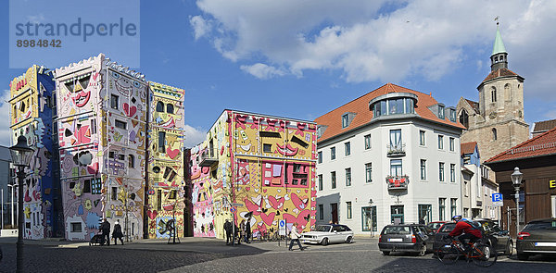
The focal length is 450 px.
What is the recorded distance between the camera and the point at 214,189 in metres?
36.3

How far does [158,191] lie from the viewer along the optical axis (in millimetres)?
42188

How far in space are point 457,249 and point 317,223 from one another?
111ft

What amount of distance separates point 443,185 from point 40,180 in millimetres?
36439

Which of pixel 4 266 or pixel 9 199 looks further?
pixel 9 199

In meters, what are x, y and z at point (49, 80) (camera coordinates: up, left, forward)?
(5.13, 21.06, 41.19)

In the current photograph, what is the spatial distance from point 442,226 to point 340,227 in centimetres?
1099

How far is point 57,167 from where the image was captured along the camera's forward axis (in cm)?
4088

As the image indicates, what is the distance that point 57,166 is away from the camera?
1609 inches

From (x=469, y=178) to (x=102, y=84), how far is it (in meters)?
36.4

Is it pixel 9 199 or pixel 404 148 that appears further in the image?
pixel 9 199

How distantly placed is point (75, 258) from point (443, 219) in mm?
31220

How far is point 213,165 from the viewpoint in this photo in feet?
119

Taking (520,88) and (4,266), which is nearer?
(4,266)

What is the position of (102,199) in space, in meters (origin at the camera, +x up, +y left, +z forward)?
(-5.02, 13.99, 35.59)

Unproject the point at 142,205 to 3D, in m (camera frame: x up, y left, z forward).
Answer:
(-6.25, 12.20, 40.16)

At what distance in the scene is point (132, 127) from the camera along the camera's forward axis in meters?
39.8

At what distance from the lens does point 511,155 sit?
23.5 metres

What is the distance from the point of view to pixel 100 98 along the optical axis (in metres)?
36.4

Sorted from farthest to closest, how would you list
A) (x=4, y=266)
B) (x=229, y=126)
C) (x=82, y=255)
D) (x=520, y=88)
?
(x=520, y=88) → (x=229, y=126) → (x=82, y=255) → (x=4, y=266)

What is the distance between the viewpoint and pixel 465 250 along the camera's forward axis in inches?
527

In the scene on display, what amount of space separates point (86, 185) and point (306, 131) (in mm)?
18621

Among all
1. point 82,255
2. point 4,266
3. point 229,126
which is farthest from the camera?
point 229,126
